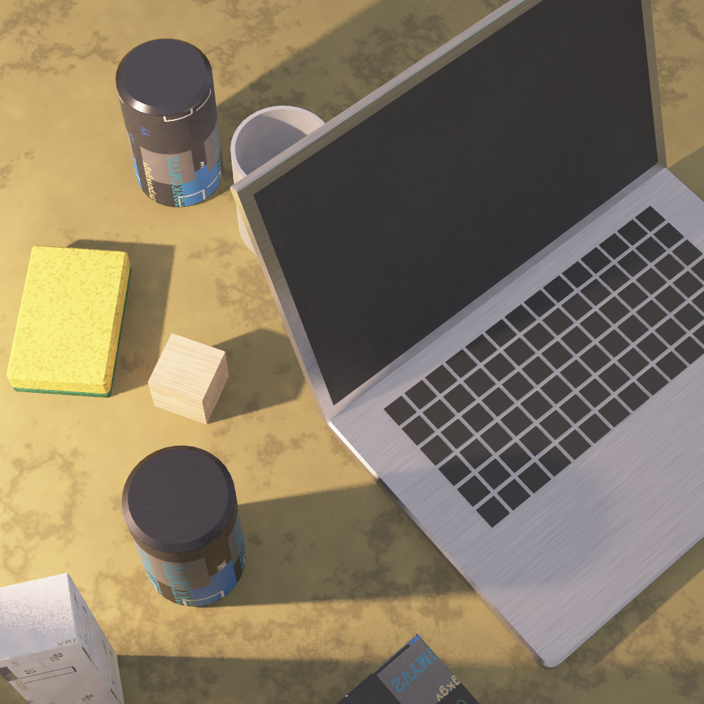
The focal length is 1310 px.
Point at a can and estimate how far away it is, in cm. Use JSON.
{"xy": [171, 121], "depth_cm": 89.0}
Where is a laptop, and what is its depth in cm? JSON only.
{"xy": [507, 309], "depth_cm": 94.3}
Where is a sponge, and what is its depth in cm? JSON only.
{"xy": [70, 322], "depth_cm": 91.7}
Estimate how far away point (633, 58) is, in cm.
91.9
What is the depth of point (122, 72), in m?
0.894
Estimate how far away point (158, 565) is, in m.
0.781
